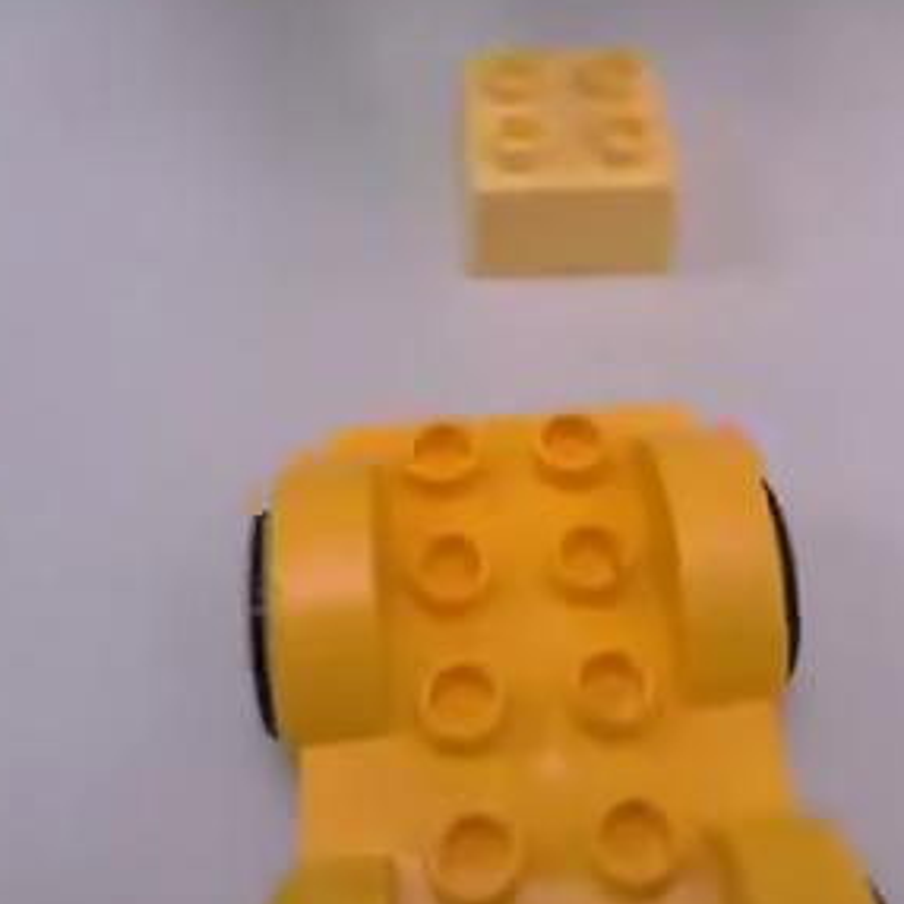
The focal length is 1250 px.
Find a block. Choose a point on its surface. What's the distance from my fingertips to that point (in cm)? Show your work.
Where the fingertips would meet: pixel (528, 782), depth: about 9.5 cm
Block: pixel (567, 153), depth: about 19.2 cm
Ahead = object depth - fingertip depth = 19.2 - 9.5 = 9.7 cm
Right of the fingertips: about 0.7 cm
Down from the fingertips: about -6.2 cm
Total distance = sqrt(ahead^2 + right^2 + down^2) = sqrt(9.7^2 + 0.7^2 + (-6.2)^2) = 11.5 cm
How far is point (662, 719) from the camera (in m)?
0.131
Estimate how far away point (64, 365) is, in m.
0.189
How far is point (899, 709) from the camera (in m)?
0.153
